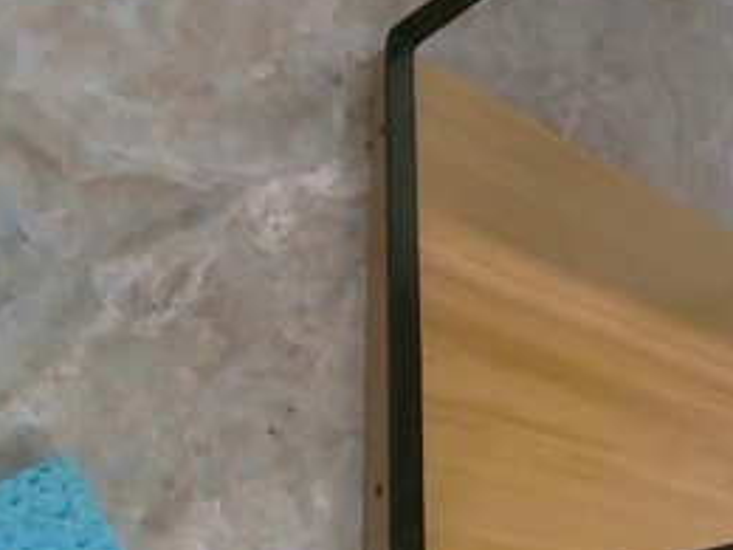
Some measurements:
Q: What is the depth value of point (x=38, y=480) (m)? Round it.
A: 0.26 m
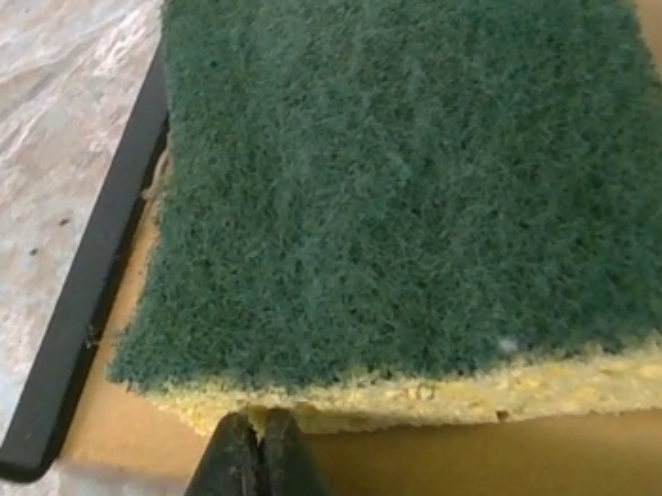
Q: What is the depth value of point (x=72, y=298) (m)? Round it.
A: 0.13 m
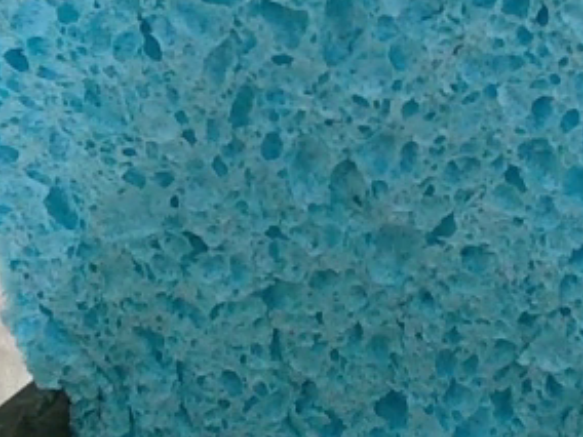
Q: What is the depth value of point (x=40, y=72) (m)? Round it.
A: 0.08 m
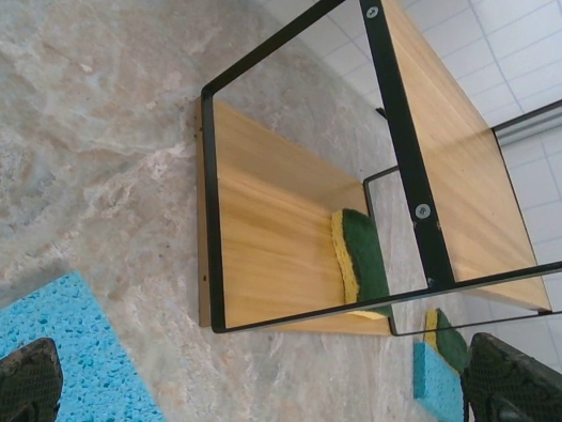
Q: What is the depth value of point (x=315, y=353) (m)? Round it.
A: 0.39 m
